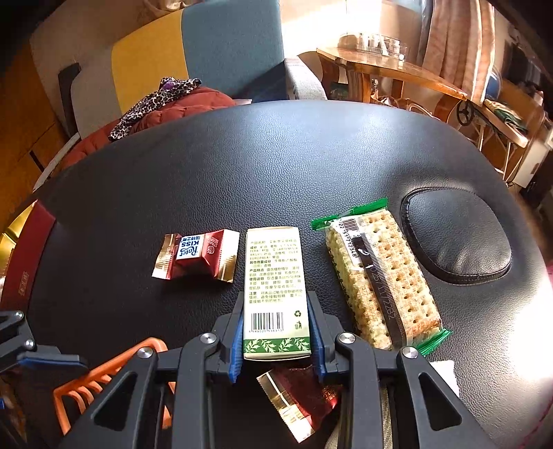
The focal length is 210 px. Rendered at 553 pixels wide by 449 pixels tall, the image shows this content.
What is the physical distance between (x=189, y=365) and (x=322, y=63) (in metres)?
1.196

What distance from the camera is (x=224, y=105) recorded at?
43.3cm

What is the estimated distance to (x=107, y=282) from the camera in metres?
0.146

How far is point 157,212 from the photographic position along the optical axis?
0.602 feet

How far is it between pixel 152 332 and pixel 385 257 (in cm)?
16.4

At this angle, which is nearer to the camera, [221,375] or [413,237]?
[221,375]

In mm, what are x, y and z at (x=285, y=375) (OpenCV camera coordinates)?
(5, 61, 84)

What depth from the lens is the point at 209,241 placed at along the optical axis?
0.457ft

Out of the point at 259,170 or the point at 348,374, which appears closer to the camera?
the point at 348,374

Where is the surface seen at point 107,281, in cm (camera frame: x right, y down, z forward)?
(-15.3, 3.6, 14.7)

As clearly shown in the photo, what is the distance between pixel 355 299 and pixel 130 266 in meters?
0.177

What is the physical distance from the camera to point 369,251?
12.1 centimetres

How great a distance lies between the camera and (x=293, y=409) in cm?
7.4

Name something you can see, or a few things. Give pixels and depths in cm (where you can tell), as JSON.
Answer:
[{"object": "green leaf band", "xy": [277, 346]}, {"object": "green-edged cracker pack", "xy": [380, 276], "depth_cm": 11.2}, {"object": "red jacket", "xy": [165, 117], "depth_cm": 40.4}, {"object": "red candy wrapper", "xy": [196, 256], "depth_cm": 13.0}]

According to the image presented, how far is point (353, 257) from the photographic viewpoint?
122 millimetres

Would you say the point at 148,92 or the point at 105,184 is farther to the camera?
the point at 148,92

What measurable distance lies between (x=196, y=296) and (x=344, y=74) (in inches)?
46.36

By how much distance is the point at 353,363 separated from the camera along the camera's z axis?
6.2cm
